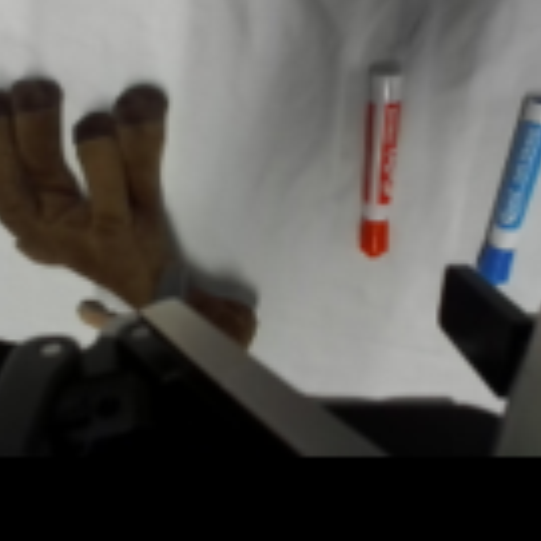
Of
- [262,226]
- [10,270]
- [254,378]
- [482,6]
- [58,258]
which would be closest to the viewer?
[254,378]

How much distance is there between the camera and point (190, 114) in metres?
0.308

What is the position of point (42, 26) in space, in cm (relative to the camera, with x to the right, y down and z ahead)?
(-14.6, -15.6, 28.2)

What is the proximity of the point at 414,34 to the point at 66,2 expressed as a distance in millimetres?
214

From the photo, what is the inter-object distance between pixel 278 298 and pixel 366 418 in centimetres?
28.9

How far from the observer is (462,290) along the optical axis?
143 mm

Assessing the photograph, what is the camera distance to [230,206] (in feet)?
1.121

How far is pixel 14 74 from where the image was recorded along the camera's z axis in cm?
29.8

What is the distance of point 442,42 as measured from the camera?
283 millimetres

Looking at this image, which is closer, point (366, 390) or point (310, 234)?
point (310, 234)

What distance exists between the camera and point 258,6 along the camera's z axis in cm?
27.4

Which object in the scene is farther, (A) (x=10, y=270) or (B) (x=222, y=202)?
(A) (x=10, y=270)

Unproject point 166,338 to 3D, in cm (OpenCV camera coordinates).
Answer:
(-2.2, 1.4, 10.2)

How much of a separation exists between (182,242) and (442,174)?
18.6cm

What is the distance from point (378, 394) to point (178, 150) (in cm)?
25.5

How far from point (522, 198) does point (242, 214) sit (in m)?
0.178

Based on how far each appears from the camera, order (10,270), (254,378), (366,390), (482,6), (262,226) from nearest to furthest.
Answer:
1. (254,378)
2. (482,6)
3. (262,226)
4. (10,270)
5. (366,390)

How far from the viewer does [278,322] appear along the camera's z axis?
15.38 inches

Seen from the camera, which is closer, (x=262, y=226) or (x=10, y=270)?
(x=262, y=226)

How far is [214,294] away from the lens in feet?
1.245

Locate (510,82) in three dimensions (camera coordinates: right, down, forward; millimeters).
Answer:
(142, -113, 294)

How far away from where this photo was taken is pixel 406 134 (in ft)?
1.022

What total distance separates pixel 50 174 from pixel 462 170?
276 millimetres
